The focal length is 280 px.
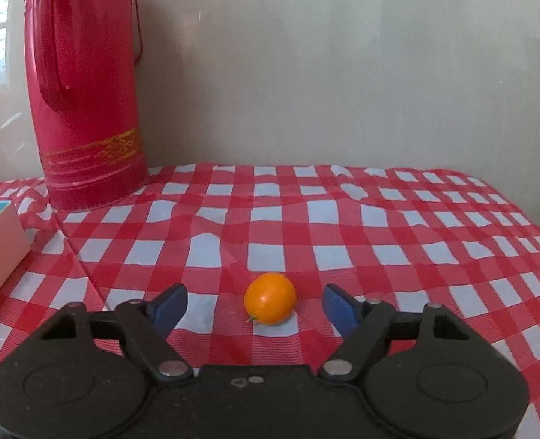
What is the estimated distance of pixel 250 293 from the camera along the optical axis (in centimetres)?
16.5

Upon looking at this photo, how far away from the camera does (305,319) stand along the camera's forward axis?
0.172m

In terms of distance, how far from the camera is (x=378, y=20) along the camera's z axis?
31.0 centimetres

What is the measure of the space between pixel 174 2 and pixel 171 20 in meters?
0.028

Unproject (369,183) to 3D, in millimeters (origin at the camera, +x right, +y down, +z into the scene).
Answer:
(133, -48, 356)

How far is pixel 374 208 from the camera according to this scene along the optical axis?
0.941 ft

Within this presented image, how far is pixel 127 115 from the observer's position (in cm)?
28.4

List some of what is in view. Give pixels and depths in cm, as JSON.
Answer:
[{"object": "small orange fruit", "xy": [270, 298], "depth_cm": 15.9}, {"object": "red-and-white checked tablecloth", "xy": [376, 230], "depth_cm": 26.2}, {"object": "tall red thermos", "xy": [83, 91], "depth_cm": 22.1}]

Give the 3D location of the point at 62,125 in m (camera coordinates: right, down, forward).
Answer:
(-0.221, -0.102, 0.226)

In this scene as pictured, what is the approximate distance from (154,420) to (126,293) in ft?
0.556

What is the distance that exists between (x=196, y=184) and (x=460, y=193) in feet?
1.253

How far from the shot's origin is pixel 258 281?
6.61 inches

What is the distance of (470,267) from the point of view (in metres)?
0.215

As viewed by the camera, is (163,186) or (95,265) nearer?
(95,265)

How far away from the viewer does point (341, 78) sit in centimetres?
35.9

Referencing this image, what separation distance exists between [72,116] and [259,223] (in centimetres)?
23.1

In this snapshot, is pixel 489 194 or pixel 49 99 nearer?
pixel 49 99
